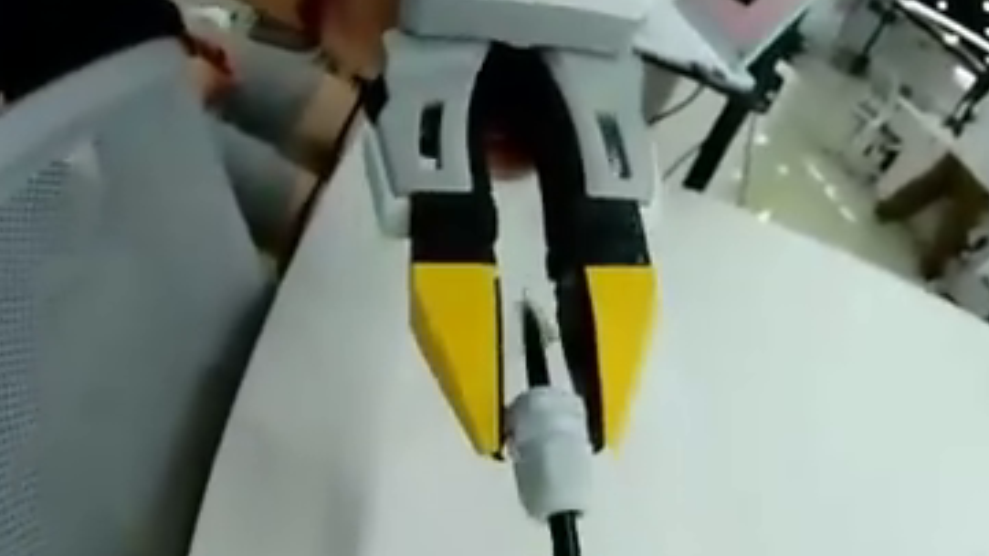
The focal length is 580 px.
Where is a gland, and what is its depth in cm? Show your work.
Position in the image: (541, 431)
Edges: (536, 387), (560, 513)
Apparent size = sqrt((560 - 536)^2 + (513 - 387)^2) = 128 px
Physical size ≈ 3.1 cm
Depth = focal length * physical size / apparent size = 580 * 3.1 / 128 = 14.0 cm
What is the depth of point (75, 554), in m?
0.167
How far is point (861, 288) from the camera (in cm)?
66.1
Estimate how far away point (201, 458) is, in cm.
26.2
